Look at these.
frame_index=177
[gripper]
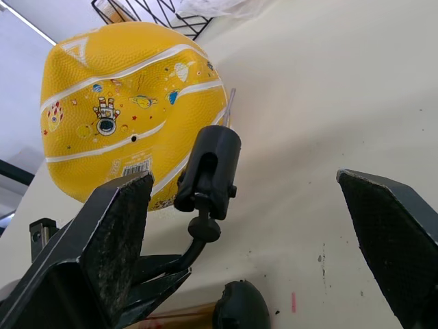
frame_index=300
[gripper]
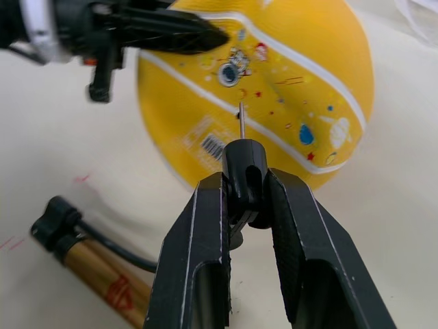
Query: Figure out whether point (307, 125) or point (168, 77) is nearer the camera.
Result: point (307, 125)
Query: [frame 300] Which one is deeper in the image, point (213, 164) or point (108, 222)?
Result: point (108, 222)
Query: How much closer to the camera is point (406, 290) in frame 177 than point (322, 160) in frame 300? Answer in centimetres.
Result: 10.7 cm
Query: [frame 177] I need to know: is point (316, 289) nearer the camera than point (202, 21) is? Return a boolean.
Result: true
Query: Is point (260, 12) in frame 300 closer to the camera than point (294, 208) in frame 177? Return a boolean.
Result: true
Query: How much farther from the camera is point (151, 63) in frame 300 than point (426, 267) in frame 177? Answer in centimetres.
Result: 13.4 cm
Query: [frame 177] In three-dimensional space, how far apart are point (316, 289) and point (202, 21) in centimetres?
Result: approximately 51.3 cm
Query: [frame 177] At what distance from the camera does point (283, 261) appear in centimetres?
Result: approximately 18.1 cm
